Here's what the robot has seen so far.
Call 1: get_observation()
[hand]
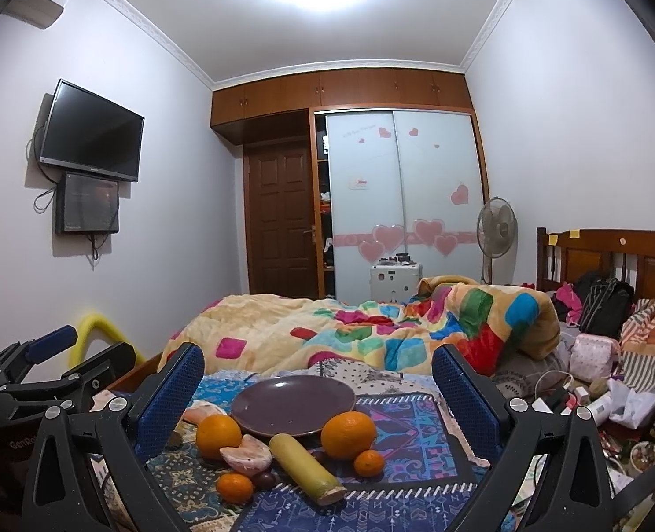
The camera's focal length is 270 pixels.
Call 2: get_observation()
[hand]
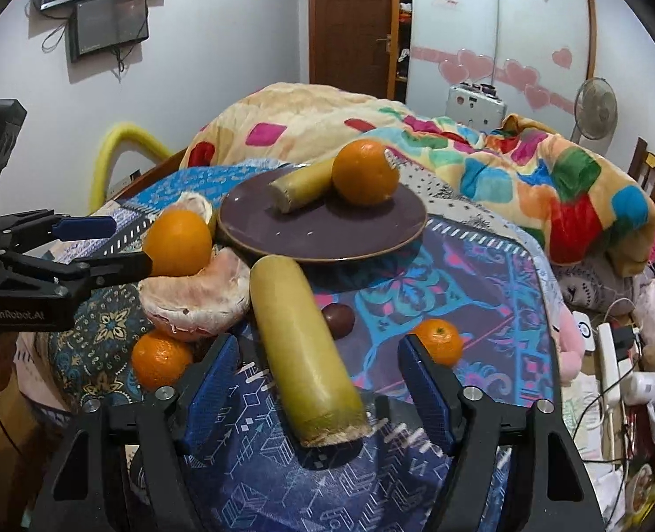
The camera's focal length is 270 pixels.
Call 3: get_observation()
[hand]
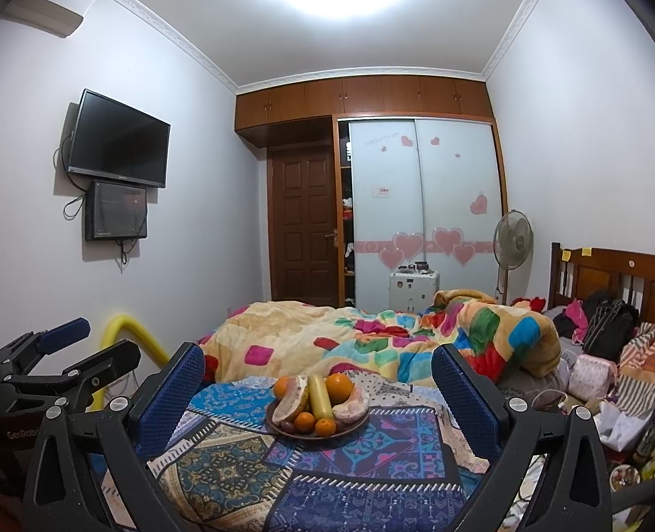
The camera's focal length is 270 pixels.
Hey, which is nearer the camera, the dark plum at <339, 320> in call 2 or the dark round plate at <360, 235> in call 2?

It looks like the dark plum is nearer.

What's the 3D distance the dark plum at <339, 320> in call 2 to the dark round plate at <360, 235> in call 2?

About 9 cm.

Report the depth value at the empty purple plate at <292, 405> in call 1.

That's 39 cm.

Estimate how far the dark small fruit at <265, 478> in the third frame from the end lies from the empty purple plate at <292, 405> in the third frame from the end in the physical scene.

Roughly 18 cm.

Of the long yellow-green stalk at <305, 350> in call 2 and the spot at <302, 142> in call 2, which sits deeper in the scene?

The farther one is the spot at <302, 142> in call 2.

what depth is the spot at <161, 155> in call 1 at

Somewhere near 159 cm.

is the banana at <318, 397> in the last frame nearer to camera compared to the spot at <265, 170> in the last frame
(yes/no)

Yes

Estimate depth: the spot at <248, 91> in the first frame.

That's 220 cm.

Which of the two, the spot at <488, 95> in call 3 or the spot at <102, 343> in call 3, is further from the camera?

It would be the spot at <488, 95> in call 3.

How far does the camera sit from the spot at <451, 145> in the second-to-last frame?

Maybe 57 cm.

